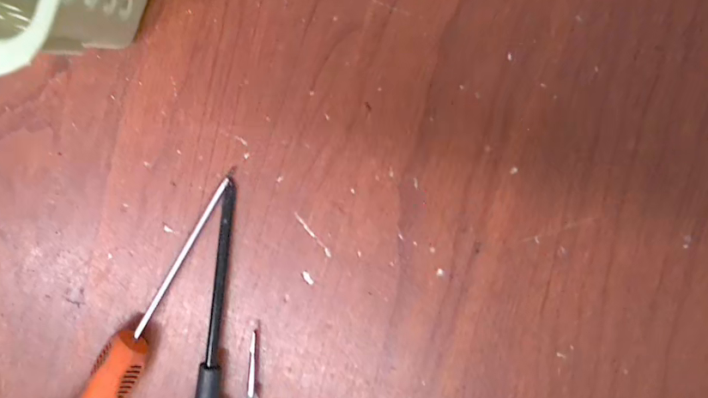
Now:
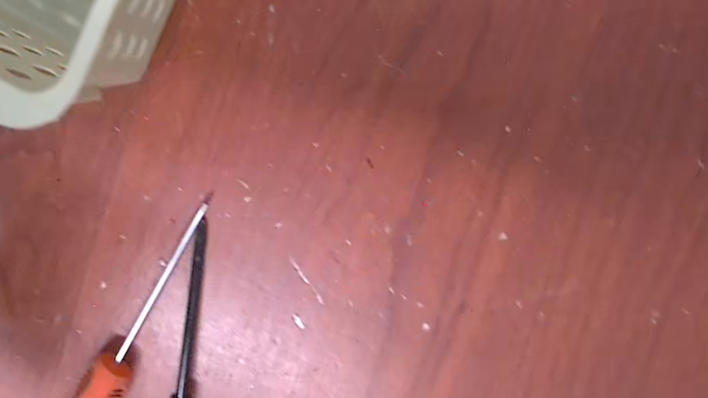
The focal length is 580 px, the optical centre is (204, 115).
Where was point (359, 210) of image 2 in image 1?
[361, 156]
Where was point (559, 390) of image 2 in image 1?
[588, 329]
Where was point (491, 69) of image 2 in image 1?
out of view
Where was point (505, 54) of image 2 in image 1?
out of view
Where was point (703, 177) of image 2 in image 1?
out of view
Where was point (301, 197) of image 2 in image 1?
[301, 149]
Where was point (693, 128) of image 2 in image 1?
out of view
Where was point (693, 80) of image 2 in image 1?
out of view
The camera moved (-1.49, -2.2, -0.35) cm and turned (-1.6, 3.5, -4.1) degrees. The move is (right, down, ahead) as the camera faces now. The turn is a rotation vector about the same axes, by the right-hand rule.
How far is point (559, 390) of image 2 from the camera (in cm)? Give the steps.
Match in image 1: (588, 329)
Lens distortion: small, but non-square pixels can throw off triangulation
Depth ≈ 20.8 cm
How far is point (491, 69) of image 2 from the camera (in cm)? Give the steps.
Match in image 1: out of view, so can't triangulate
Depth ≈ 20.9 cm
